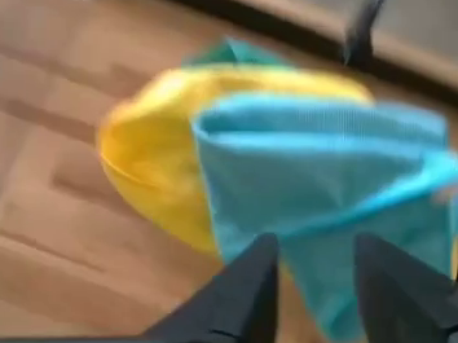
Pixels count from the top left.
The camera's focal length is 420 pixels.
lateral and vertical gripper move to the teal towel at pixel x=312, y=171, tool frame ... right: 10 mm, then down: 42 mm
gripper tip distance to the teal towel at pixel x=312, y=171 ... 182 mm
